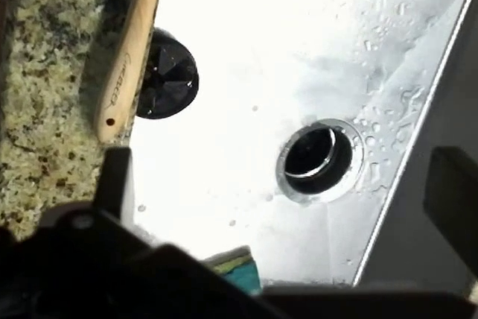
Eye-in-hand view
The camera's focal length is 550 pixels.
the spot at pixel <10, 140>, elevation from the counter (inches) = 0.0
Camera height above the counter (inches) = 14.2
